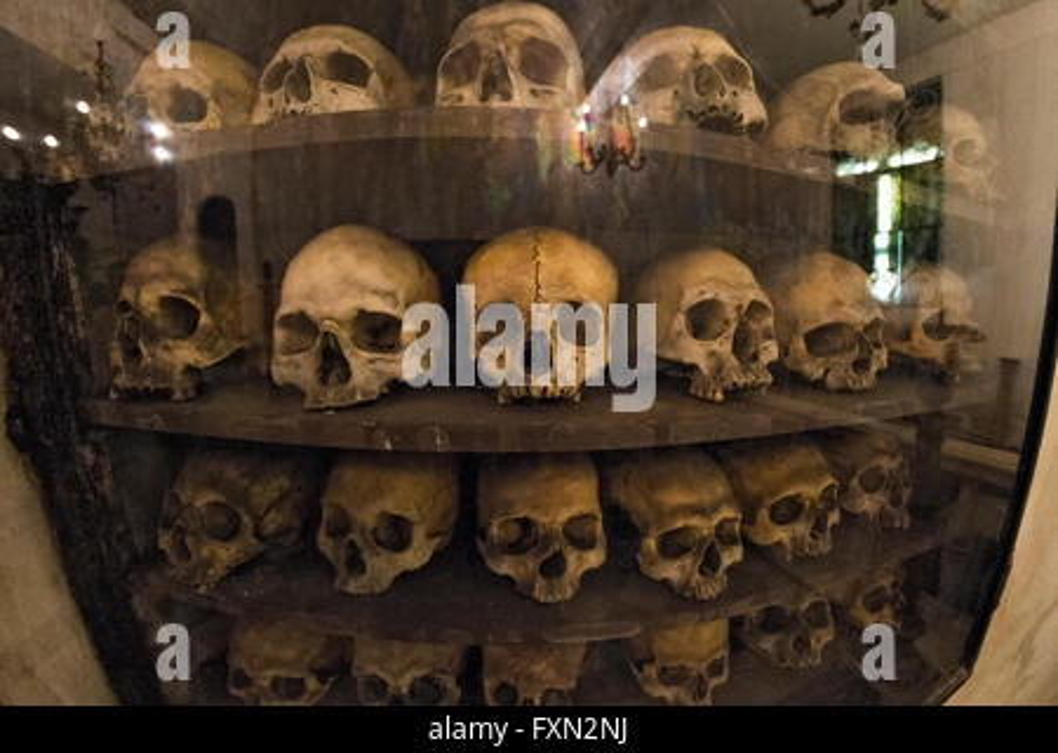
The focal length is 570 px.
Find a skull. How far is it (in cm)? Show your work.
Pixel: (349, 316)
Edge pixels: (306, 408), (384, 236)
Span in pixels = √((384 − 306)² + (408 − 236)²) = 189 px
Physical span ≈ 17.4 cm
Depth = focal length × physical span / span in pixels = 570 × 17.4 / 189 = 52.5 cm
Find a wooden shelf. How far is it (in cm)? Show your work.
Pixel: (523, 422)
Edge pixels: (92, 422), (988, 394)
Span in pixels = √((988 − 92)² + (422 − 394)²) = 896 px
Physical span ≈ 76.5 cm
Depth = focal length × physical span / span in pixels = 570 × 76.5 / 896 = 48.7 cm
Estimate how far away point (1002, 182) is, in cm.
55.3
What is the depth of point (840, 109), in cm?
60.9
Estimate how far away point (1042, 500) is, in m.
0.569
